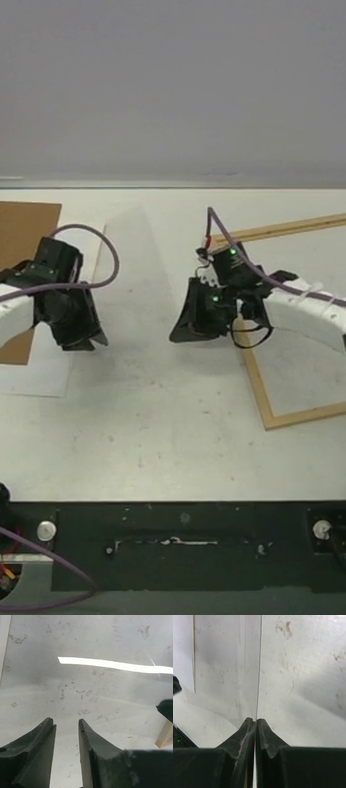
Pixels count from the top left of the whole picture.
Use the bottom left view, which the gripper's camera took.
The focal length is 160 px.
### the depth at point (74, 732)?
0.254 m

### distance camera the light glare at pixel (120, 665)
0.220 m

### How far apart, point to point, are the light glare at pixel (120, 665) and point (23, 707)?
0.141 m

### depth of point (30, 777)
0.063 m

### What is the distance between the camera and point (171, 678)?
0.284 m

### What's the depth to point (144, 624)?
0.201 m

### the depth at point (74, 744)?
0.272 m

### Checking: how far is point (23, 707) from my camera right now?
0.188 m

